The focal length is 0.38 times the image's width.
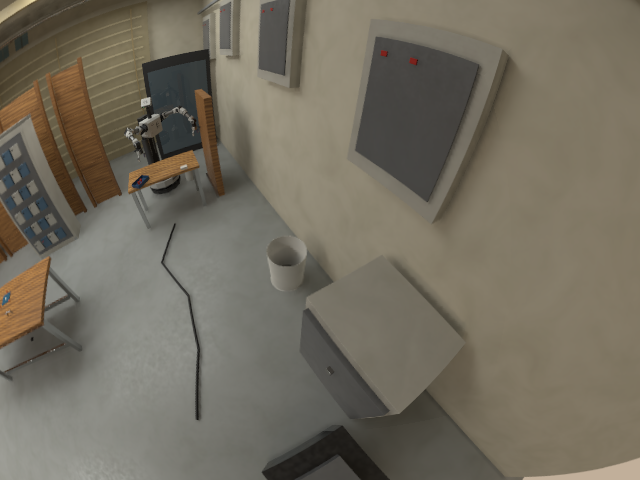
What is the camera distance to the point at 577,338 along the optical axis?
0.619 m

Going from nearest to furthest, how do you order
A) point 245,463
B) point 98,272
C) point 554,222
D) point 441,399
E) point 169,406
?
point 554,222
point 245,463
point 169,406
point 441,399
point 98,272

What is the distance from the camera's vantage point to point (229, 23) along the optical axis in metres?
2.087

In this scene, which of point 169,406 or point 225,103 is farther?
point 225,103

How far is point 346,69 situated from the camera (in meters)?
1.288

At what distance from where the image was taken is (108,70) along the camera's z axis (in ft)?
8.916

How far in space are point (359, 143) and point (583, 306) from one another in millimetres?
1482

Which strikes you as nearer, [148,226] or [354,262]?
[354,262]

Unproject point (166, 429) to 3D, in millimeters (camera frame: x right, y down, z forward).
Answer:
(-1310, 1617, 1331)

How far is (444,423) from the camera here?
1.584 m

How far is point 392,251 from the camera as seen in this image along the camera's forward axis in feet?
5.378

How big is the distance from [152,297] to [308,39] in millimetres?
2873

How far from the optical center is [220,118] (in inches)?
163.14

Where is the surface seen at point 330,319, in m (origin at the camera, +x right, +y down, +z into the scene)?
(0.056, 0.422, 1.245)

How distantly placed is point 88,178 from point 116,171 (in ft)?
4.114

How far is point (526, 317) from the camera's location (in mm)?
884

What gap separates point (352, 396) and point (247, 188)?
318.9 cm

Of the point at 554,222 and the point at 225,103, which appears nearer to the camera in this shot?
the point at 554,222

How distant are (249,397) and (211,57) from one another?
4.997 metres

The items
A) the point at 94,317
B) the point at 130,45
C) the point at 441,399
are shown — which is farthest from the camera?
the point at 130,45

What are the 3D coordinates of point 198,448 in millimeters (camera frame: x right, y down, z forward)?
(-994, 1705, 1291)

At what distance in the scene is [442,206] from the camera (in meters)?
1.087

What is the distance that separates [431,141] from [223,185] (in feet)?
10.031
